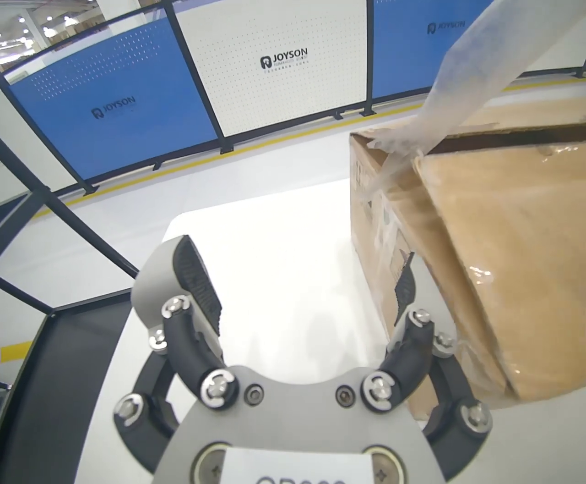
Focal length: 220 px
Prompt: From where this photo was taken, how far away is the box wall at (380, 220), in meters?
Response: 0.18

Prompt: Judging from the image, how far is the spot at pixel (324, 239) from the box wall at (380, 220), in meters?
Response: 0.18

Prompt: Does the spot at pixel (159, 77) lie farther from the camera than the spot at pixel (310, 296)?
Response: yep

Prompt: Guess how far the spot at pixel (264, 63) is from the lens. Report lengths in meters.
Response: 1.76

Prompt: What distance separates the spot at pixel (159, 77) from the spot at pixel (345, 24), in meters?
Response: 1.58

